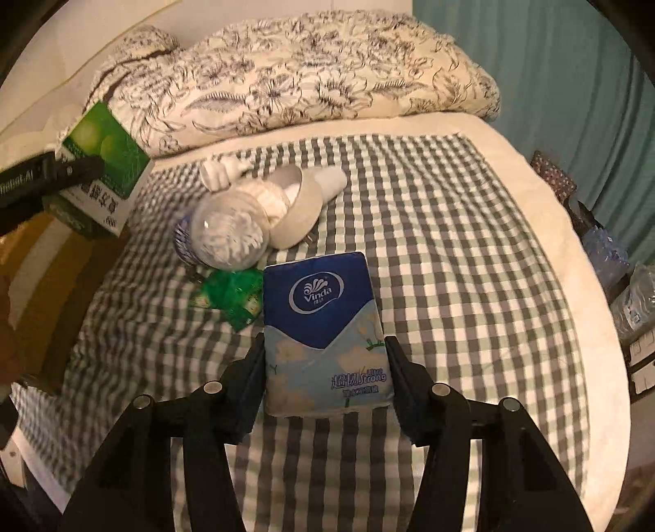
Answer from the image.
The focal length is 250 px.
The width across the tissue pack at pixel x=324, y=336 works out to 5.0cm.
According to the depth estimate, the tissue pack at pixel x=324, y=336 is 10.3cm from the camera.
